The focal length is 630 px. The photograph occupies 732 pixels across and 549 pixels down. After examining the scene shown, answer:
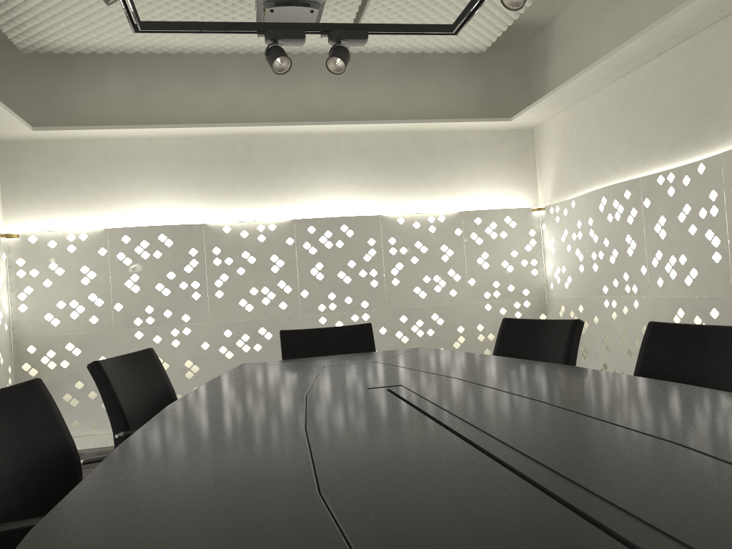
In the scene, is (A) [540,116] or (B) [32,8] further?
(A) [540,116]

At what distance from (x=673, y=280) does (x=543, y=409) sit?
2347 mm

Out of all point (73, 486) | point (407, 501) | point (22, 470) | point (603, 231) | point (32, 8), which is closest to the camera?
point (407, 501)

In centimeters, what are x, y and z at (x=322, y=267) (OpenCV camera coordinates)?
(-29, -5, 430)

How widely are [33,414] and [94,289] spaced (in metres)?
2.77

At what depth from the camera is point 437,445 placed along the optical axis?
1009 millimetres

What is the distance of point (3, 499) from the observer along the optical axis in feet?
4.00

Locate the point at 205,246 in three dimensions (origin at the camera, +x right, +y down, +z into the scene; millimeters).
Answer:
(-1053, -185, 4158)

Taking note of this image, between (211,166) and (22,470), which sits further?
(211,166)

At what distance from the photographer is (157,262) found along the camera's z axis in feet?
13.4

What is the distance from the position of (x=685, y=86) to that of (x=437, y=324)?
83.0 inches

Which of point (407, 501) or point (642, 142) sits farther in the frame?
point (642, 142)

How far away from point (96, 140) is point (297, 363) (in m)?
2.70

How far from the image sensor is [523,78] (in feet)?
15.7

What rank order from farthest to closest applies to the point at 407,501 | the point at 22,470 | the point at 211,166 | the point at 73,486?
the point at 211,166 > the point at 73,486 > the point at 22,470 > the point at 407,501

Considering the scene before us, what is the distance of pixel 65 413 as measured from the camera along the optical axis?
3.97 meters

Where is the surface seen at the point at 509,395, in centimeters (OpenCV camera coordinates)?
(31, 27, 139)

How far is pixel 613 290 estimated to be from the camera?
3797 millimetres

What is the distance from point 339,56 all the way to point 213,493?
2.31m

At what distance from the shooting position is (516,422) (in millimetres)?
1127

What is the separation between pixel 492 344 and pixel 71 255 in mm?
2877

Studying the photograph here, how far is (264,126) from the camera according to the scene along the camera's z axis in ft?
13.7

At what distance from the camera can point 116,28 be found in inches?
143
